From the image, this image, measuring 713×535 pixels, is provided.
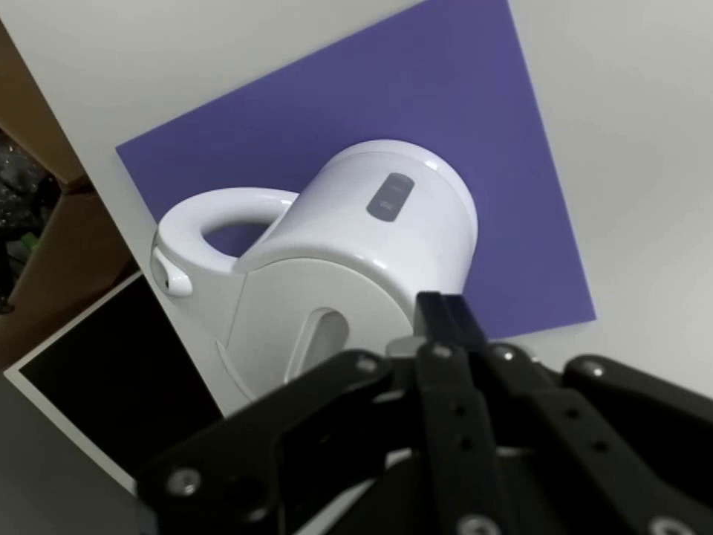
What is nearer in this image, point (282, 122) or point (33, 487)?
point (282, 122)

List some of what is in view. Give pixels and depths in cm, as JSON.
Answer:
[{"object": "white kettle", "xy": [379, 245], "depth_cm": 25.9}, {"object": "purple mat", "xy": [524, 245], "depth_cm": 41.3}]

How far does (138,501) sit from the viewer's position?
0.079 meters

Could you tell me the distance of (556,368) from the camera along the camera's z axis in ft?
1.480

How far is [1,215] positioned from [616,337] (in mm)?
1057

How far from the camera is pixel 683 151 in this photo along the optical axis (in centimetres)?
36.1

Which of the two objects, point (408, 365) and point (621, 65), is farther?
point (621, 65)

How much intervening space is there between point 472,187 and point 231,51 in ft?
0.675

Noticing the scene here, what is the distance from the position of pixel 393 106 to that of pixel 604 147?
146mm

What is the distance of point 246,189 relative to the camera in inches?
14.39

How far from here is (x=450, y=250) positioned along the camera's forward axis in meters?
0.312

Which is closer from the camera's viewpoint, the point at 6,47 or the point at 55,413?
the point at 6,47

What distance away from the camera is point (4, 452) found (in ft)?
3.376

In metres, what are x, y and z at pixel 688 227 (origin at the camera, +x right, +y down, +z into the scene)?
(0.228, -0.028, 0.380)

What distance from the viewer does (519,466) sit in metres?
0.094

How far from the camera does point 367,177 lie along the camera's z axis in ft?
1.074

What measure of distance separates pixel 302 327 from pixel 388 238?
2.38 inches

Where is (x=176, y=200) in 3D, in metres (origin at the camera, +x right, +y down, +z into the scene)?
(-0.157, -0.058, 0.471)
